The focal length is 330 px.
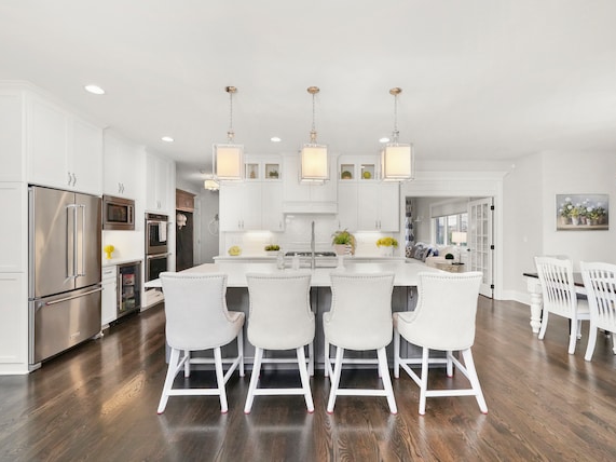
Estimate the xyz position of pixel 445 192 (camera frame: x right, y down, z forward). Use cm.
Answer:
(253, -70, 600)

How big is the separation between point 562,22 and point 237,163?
2.52 m

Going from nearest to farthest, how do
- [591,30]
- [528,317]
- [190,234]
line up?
[591,30], [528,317], [190,234]

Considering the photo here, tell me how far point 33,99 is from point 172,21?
191 cm

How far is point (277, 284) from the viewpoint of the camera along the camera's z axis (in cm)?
220

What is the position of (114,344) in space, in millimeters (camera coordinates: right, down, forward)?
(-2115, 1252, 3743)

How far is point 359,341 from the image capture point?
7.38 ft

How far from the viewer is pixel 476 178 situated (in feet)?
19.7

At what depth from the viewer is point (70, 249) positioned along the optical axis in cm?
341

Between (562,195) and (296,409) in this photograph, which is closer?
(296,409)

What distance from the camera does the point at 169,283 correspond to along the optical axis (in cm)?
223

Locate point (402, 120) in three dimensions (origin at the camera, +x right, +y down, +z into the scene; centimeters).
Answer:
(111, -128, 381)

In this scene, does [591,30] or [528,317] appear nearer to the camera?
[591,30]

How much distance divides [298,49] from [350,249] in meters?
2.08

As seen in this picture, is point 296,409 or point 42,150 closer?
point 296,409

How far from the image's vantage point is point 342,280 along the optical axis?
2.20 m

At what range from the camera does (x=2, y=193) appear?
118 inches

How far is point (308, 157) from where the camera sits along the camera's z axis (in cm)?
300

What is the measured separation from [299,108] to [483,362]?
3.13 meters

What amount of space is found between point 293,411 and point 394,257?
12.5 feet

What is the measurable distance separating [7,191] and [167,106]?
1578 millimetres

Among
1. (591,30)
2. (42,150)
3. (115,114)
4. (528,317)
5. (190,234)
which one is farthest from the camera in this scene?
(190,234)

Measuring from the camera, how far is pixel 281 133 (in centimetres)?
444
